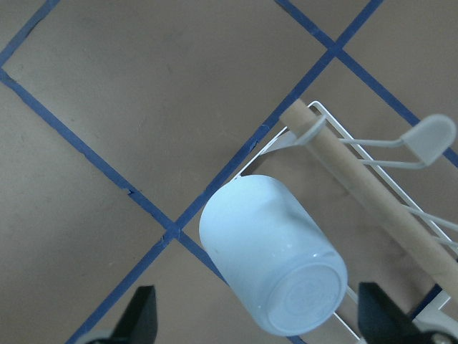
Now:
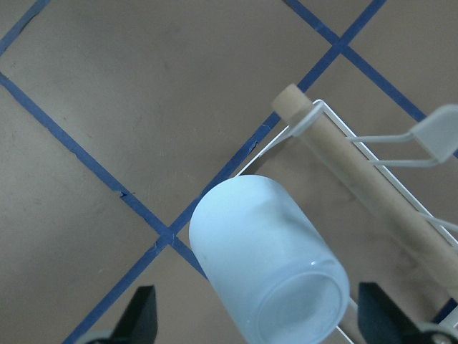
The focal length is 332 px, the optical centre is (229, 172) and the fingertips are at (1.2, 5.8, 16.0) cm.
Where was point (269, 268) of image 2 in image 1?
[277, 261]
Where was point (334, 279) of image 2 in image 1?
[334, 269]
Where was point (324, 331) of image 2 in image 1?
[325, 314]
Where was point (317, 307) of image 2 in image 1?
[319, 294]
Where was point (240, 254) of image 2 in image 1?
[249, 249]
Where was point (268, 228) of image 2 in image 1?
[275, 224]
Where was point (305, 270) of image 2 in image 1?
[309, 261]
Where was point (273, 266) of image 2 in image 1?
[281, 258]
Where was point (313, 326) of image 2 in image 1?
[315, 310]
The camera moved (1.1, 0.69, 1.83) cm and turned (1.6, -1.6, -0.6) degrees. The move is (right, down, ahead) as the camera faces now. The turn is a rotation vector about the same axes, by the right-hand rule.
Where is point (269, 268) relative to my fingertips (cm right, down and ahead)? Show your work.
Match in image 1: (277, 261)
Lens distortion: small
Corrected for the turn = (277, 261) rotated by (-1.6, 1.6, 0.6) degrees = (286, 272)
Parallax in x = 286 - 269 = 17 px
Pixels from centre = 286 - 229 = 57 px
Depth = (focal length * move right - pixels from centre * move ahead) / parallax = (332 * 1.1 - 57 * 1.83) / 17 = (365.2 - 104.31) / 17 = 260.89 / 17 = 15.3 cm
Right of the camera = (x - centre x) * depth / focal length = (269 - 229) * 15.3 / 332 = 1.8 cm
Down from the camera = (y - centre y) * depth / focal length = (268 - 172) * 15.3 / 332 = 4.4 cm
Offset = (right, down, depth) - fingertips = (1.8, 4.4, 15.3) - (1.2, 5.8, 16.0) = (0.6, -1.4, -0.7) cm
If I closed now, would that point be between the fingertips? maybe
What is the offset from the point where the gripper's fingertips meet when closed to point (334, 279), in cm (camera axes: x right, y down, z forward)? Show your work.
Match in image 1: (334, 269)
Lens distortion: small
Corrected for the turn = (334, 269) rotated by (-1.6, 1.6, 0.6) degrees = (344, 281)
Parallax in x = 344 - 334 = 10 px
Pixels from centre = 344 - 229 = 115 px
Depth = (focal length * move right - pixels from centre * move ahead) / parallax = (332 * 1.1 - 115 * 1.83) / 10 = (365.2 - 210.45) / 10 = 154.75 / 10 = 15.5 cm
Right of the camera = (x - centre x) * depth / focal length = (334 - 229) * 15.5 / 332 = 4.9 cm
Down from the camera = (y - centre y) * depth / focal length = (279 - 172) * 15.5 / 332 = 5.0 cm
Offset = (right, down, depth) - fingertips = (4.9, 5.0, 15.5) - (1.2, 5.8, 16.0) = (3.7, -0.8, -0.5) cm
If I closed now, would that point be between the fingertips? maybe
